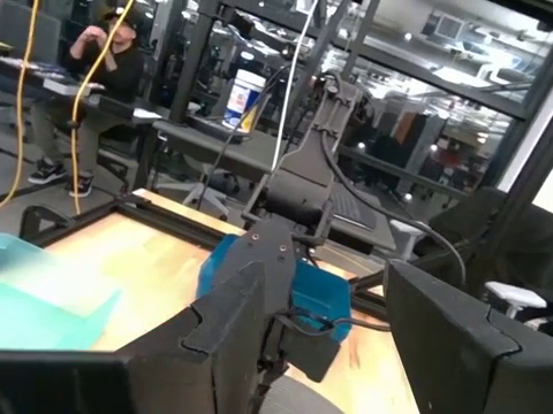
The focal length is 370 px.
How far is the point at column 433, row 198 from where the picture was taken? around 3.78 m
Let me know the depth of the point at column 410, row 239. around 2.13 m
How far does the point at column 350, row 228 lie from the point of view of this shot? around 1.08 m
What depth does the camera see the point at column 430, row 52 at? around 3.53 m
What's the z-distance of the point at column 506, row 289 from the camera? around 1.60 m
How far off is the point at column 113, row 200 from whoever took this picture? around 0.81 m
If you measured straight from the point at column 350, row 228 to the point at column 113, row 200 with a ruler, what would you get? around 0.64 m
